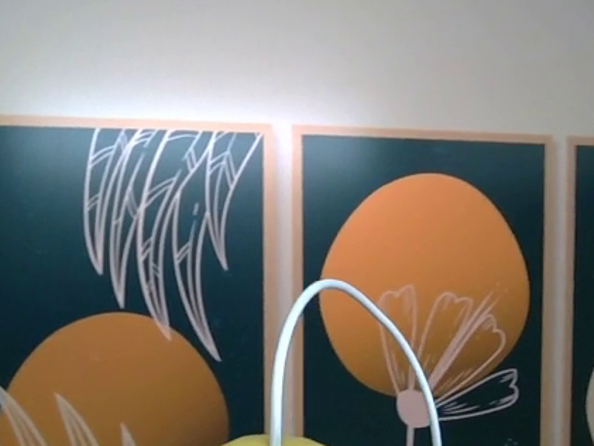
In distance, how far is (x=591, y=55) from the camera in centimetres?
71.5

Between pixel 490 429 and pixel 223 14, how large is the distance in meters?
0.566

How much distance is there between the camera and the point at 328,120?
621 mm

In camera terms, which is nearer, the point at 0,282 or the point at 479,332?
the point at 0,282

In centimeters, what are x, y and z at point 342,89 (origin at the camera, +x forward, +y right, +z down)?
(62.7, 4.9, -14.5)

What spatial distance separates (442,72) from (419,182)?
129 mm

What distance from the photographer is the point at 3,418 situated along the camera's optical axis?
1.717ft

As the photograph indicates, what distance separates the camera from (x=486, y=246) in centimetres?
67.1

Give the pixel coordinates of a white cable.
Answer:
(326, 284)

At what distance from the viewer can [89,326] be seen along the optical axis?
0.548m

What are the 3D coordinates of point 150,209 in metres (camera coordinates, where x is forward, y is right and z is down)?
(0.568, -0.151, -0.013)

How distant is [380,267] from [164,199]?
250 mm

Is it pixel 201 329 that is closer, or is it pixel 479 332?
pixel 201 329

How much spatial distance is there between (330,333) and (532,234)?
279 mm

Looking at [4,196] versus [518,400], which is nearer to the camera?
[4,196]

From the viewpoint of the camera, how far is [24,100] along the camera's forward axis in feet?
1.767

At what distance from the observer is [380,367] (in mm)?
632

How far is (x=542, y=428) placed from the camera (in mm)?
689
